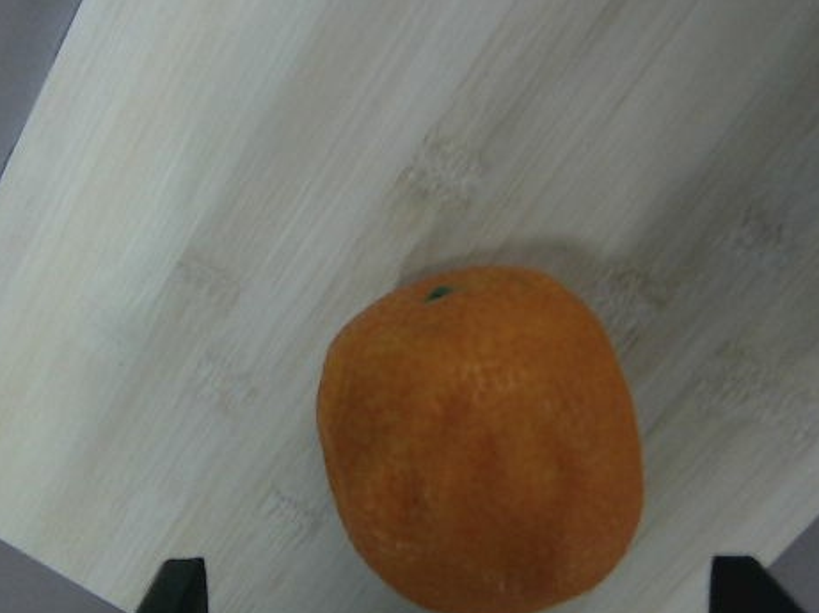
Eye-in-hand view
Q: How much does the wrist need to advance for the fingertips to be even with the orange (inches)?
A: 0.3in.
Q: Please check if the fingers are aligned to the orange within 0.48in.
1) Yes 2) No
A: 2) No
